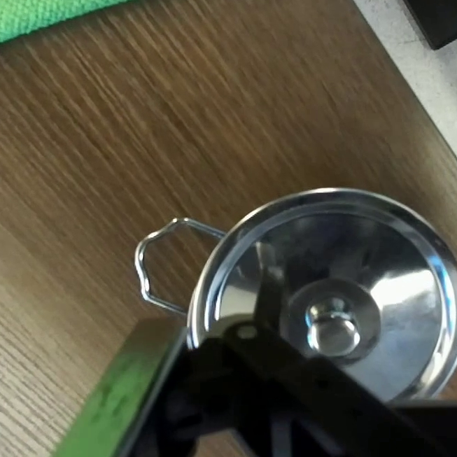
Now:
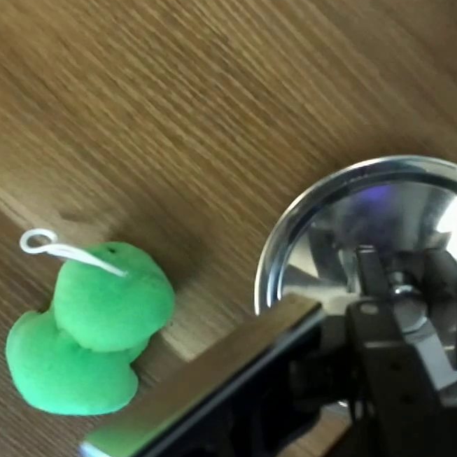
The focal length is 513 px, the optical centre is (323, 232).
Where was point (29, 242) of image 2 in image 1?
out of view
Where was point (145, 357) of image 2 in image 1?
out of view
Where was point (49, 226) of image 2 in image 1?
out of view
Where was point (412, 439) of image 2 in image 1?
on the gripper
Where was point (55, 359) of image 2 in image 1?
out of view
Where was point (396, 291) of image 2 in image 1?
on the gripper
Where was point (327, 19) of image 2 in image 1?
[17, 234]
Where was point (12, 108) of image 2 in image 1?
out of view
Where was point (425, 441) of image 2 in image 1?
on the gripper
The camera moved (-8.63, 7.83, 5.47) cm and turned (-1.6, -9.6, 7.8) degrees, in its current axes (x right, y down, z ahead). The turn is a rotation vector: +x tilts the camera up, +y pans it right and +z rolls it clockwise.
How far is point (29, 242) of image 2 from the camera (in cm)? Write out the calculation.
Match in image 1: out of view, so can't triangulate
Depth by eye ≈ 19.5 cm
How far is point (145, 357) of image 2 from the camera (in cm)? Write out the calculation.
Match in image 1: out of view, so can't triangulate
Depth by eye ≈ 20.6 cm
